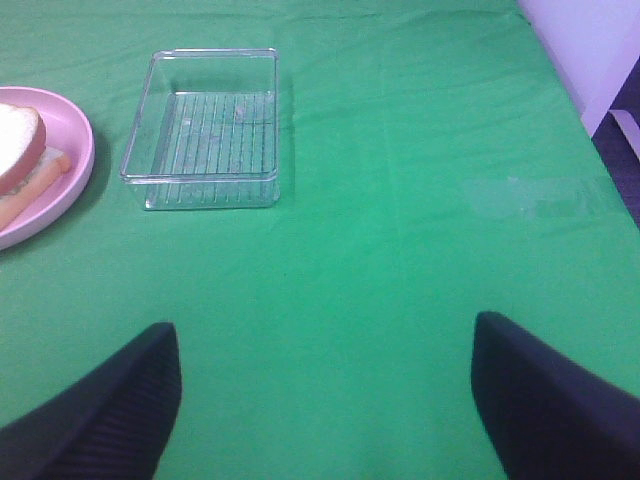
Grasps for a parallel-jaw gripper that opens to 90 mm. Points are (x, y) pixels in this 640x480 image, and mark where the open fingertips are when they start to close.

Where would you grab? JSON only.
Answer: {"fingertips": [[123, 136], [167, 134]]}

